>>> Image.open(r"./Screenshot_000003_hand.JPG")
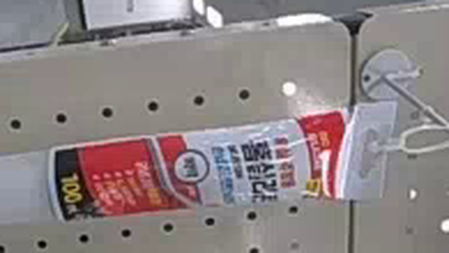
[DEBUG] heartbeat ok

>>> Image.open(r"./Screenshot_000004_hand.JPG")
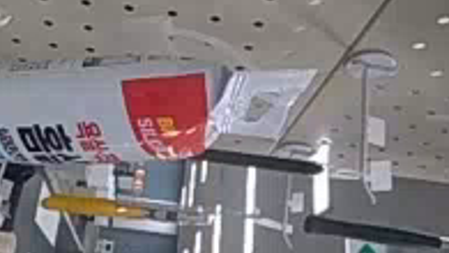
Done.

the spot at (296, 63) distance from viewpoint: 384 millimeters
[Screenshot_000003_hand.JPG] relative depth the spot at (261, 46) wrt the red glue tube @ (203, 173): 93 millimeters
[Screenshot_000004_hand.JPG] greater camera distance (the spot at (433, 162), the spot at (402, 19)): The spot at (433, 162)
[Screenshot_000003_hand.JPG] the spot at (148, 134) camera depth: 316 millimeters
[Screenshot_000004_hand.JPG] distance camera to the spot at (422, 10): 322 millimeters
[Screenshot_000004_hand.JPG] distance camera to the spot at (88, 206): 457 millimeters
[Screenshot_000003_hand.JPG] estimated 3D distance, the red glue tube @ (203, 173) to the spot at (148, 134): 105 millimeters
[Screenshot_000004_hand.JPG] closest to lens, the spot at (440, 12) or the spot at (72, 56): The spot at (440, 12)
